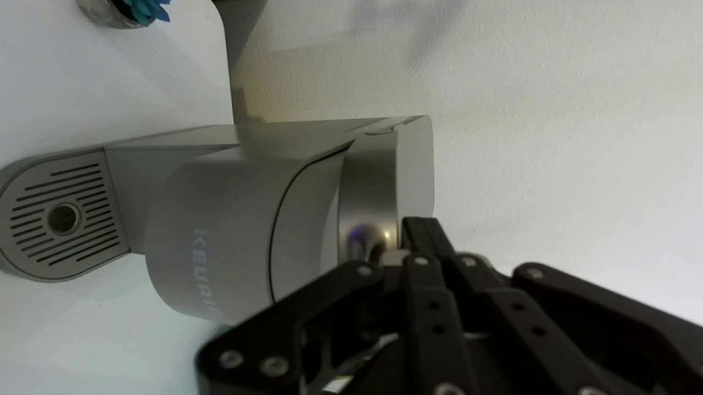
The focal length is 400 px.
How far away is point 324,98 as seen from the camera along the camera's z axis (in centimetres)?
79.7

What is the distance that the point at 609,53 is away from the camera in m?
0.594

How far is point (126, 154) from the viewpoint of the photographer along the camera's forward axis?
389 mm

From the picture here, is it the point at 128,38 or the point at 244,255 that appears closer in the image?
the point at 244,255

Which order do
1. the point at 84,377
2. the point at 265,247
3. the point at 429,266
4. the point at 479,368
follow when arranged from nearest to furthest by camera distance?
the point at 479,368 < the point at 429,266 < the point at 265,247 < the point at 84,377

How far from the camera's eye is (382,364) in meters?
0.087

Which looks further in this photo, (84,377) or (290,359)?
(84,377)

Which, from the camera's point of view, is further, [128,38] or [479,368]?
[128,38]

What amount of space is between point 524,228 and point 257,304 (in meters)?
0.582

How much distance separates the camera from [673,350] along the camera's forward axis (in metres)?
0.091

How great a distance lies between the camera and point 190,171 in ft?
0.805

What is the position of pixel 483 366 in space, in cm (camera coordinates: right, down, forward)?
(2.8, 3.6, 8.7)

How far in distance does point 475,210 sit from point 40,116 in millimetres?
618

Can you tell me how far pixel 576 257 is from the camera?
0.661 m

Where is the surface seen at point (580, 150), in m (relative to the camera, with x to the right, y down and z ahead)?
(0.357, -0.078, 0.631)

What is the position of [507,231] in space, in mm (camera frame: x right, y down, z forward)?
(269, 55, 698)

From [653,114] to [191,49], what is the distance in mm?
648

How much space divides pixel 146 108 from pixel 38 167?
0.139 meters

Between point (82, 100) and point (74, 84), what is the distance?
1.6 centimetres

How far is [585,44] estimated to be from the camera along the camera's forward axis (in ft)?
1.984

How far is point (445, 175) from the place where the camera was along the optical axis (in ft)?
2.380

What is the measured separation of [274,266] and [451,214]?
1.883 ft

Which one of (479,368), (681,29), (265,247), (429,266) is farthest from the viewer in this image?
(681,29)
